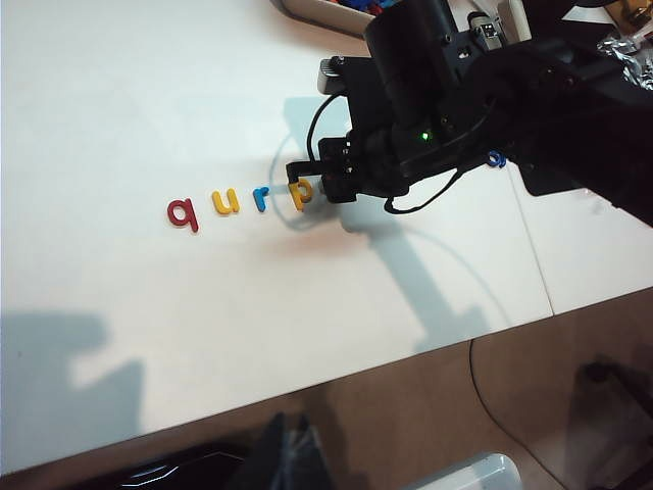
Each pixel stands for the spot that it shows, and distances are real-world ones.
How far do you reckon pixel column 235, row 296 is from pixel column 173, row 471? 766mm
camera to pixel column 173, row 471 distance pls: 1007mm
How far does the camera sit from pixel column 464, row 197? 584mm
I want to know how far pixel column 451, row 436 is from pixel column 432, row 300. 980mm
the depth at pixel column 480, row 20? 673mm
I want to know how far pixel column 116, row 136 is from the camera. 427mm
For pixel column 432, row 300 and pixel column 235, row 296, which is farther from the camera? Pixel column 432, row 300
